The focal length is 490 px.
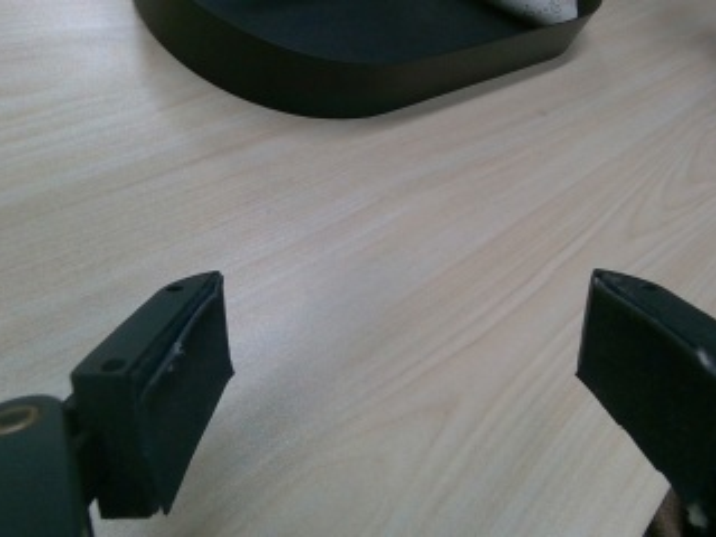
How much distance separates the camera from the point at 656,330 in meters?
0.077

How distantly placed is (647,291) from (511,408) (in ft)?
0.295

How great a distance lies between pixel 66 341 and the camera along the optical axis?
131 millimetres

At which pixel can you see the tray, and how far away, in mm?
[354,86], 195 mm

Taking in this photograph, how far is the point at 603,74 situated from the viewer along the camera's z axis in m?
0.312

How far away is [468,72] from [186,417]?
220mm

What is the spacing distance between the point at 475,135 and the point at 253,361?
6.16 inches

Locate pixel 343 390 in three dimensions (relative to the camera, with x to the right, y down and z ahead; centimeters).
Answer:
(-0.4, 3.8, 15.0)

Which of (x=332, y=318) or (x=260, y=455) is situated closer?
(x=260, y=455)

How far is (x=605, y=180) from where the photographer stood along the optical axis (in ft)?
0.828

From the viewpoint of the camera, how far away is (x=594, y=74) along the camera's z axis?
30.9cm

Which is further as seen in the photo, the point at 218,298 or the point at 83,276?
the point at 83,276

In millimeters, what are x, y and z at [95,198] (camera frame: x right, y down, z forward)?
(-84, -23, 155)

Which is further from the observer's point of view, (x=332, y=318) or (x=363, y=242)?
(x=363, y=242)

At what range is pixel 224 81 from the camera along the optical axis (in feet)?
0.632

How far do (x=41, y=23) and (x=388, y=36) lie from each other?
0.155 m

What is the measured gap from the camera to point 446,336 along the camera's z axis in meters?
0.172

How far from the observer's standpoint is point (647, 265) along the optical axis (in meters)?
0.228
